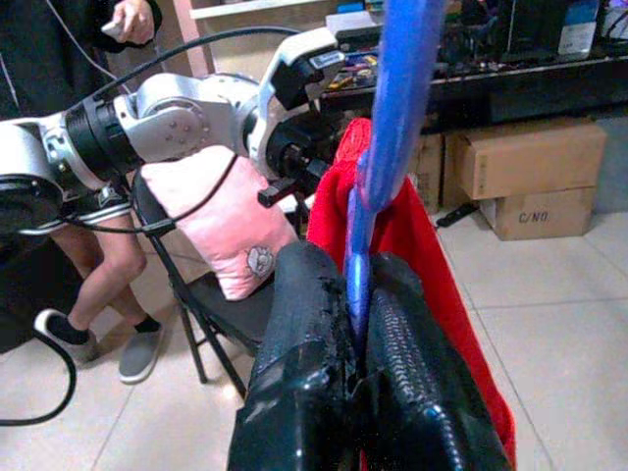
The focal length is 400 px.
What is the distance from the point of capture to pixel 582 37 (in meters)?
1.26

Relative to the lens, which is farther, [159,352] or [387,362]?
[159,352]

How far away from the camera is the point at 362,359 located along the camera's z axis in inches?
2.66

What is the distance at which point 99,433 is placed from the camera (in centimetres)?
108.8

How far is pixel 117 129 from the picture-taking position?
318mm

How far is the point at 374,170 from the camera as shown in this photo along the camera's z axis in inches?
2.44

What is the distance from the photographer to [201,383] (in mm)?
1187

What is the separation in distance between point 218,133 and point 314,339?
324mm

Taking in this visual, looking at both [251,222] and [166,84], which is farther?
[251,222]

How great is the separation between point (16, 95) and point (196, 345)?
0.76m

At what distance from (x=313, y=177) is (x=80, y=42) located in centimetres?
96.4

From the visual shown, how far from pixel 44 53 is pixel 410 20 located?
3.782ft

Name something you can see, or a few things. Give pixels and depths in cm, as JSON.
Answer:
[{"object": "pink cushion", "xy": [221, 231], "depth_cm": 90.8}]

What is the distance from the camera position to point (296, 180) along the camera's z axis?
0.31 m

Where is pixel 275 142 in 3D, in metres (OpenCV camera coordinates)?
(-0.032, -0.072, 0.318)

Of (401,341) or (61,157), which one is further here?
(61,157)

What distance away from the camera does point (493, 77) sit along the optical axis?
1208mm

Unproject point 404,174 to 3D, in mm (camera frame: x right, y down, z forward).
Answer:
(14, -9, 63)
